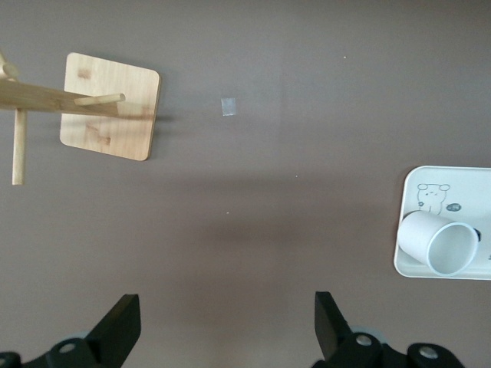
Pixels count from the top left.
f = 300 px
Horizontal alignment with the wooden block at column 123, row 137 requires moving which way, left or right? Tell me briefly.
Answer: Should be left.
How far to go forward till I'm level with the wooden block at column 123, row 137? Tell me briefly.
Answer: Something like 37.7 centimetres.
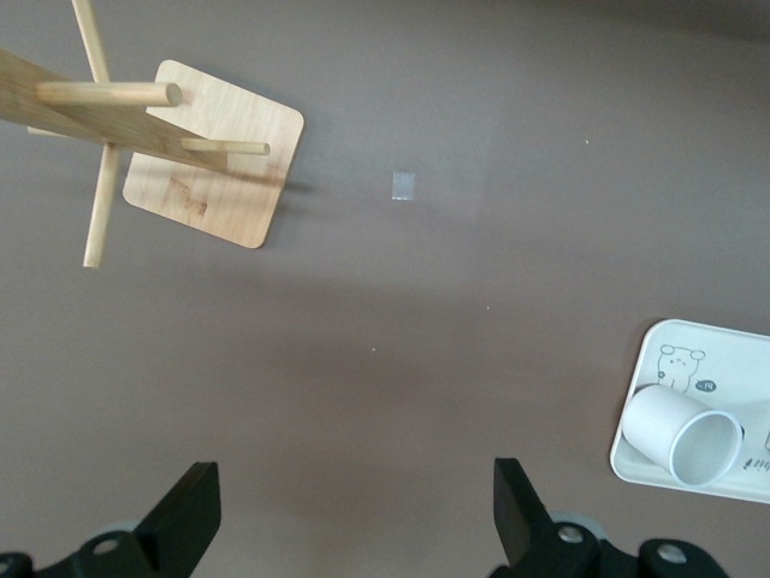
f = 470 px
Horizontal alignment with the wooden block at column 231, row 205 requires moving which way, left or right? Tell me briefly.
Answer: Should be left.
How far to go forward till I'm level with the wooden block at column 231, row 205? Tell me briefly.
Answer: Something like 36.5 centimetres.
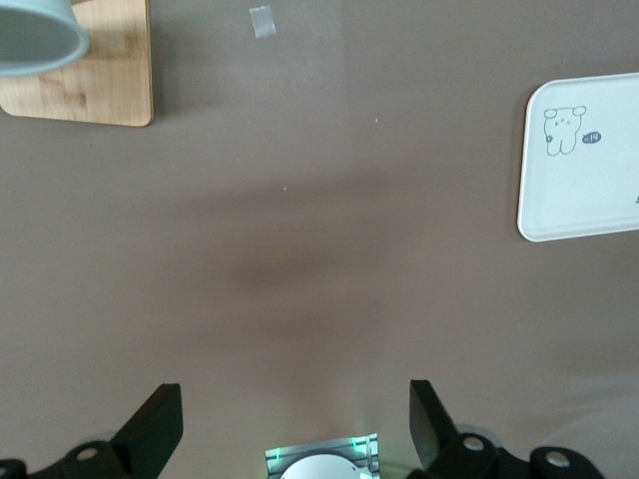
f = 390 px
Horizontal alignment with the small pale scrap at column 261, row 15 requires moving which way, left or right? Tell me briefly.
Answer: Should be left.
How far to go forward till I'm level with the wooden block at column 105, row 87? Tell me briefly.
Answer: Something like 29.2 centimetres.
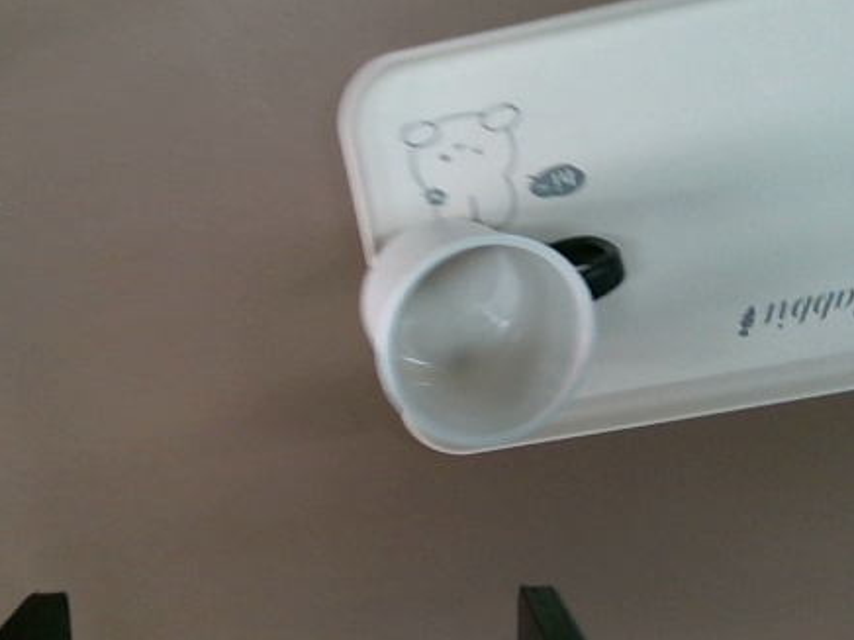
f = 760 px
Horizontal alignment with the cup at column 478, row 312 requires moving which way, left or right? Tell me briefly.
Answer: Should be right.
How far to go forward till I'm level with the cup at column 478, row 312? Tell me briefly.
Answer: Something like 25.4 centimetres.
